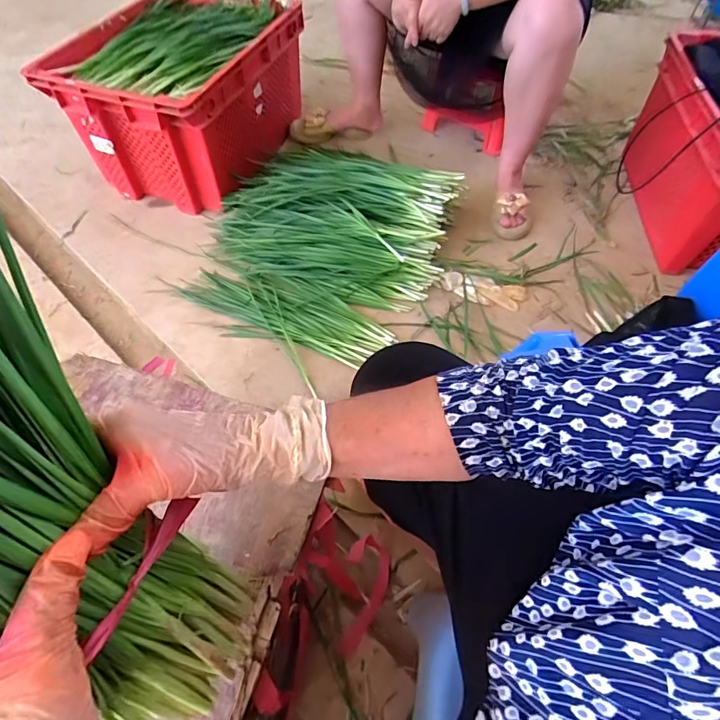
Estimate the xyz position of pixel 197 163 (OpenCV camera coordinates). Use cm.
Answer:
(-40.3, -48.6, 110.8)

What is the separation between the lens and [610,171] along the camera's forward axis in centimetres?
130.5

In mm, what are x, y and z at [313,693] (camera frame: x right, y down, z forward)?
(-67, 480, 644)

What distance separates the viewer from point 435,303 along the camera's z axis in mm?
1053

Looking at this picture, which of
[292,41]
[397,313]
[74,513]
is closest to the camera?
[74,513]

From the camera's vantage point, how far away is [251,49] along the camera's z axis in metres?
1.09

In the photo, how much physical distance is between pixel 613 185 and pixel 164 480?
141.0 cm

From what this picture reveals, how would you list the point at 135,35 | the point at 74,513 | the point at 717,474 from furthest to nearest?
the point at 135,35 → the point at 74,513 → the point at 717,474

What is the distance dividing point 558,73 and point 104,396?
109.2 cm

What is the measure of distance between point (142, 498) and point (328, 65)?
1.97 m

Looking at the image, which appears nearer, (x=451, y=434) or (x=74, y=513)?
(x=74, y=513)

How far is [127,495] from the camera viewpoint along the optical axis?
10.05 inches

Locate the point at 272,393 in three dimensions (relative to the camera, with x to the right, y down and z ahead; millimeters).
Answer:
(-178, 68, 913)

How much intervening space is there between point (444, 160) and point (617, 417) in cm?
138.5

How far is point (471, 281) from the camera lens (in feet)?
3.54

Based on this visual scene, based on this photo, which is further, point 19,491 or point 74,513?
point 74,513

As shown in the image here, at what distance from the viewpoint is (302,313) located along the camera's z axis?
1.01 meters

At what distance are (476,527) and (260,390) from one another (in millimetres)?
620

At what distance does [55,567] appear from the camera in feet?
0.73

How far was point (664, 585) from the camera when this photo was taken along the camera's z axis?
0.20 meters

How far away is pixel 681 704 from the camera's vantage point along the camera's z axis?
0.18 metres

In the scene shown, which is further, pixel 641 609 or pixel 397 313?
pixel 397 313

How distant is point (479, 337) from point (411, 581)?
1.730ft
